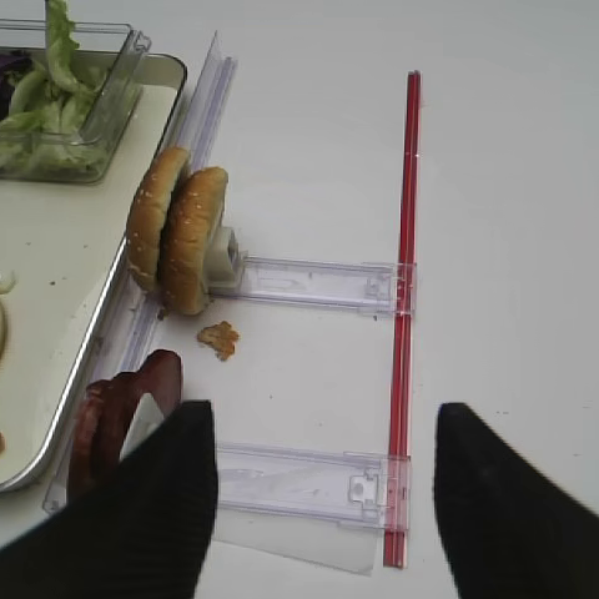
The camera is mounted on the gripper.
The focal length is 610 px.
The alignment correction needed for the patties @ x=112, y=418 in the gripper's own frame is 10 cm to the left and 9 cm down.
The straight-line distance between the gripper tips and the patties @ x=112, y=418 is 20 cm.
